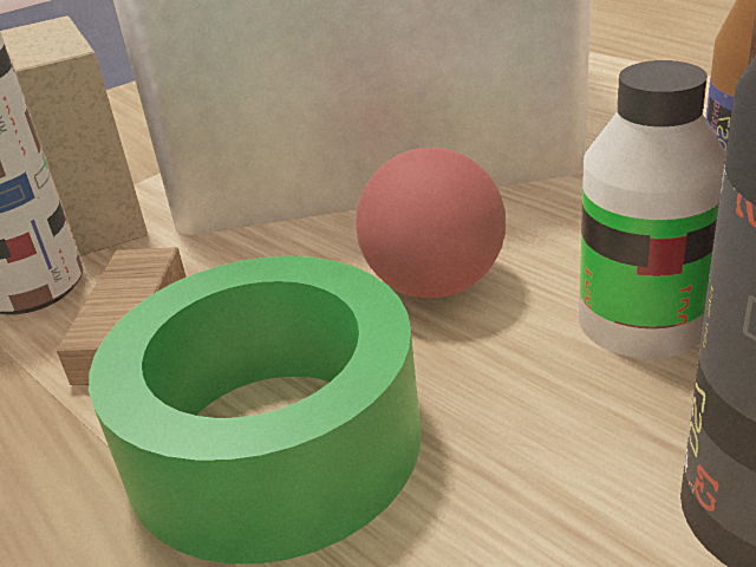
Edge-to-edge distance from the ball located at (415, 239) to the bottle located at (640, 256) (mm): 35
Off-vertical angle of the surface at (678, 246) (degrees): 0
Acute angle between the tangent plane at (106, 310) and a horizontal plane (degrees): 0
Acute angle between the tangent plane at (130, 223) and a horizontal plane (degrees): 90
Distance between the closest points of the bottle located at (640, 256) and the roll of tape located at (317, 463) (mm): 80
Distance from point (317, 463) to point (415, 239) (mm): 121
